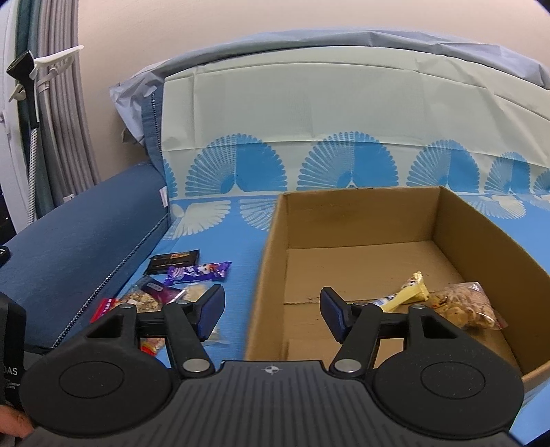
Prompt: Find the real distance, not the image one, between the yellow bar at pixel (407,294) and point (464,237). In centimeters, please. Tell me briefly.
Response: approx 13.8cm

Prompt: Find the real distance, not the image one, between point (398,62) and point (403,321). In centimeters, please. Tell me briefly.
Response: approx 73.9cm

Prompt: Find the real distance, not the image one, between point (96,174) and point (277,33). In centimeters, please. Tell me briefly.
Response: approx 88.6cm

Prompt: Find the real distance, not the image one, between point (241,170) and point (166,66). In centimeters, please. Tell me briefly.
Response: approx 40.1cm

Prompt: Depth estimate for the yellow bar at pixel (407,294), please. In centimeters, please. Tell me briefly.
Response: It's 27.3cm away.

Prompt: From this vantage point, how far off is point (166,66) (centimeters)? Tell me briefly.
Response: The camera is 59.8cm from point (166,66).

